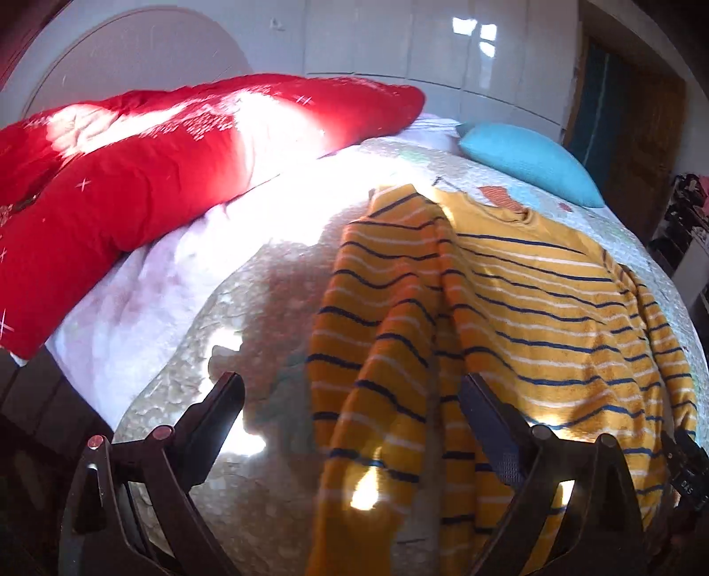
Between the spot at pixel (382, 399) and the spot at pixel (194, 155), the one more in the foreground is the spot at pixel (382, 399).
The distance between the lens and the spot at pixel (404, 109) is 726 mm.
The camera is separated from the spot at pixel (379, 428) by 136 mm.
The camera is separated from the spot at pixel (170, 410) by 147 mm.
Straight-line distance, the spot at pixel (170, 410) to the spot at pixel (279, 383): 85 mm.
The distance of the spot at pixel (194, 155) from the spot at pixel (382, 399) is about 347 mm.
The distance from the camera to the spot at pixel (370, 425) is 135 mm.
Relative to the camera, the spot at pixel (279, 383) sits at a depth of 174 mm.
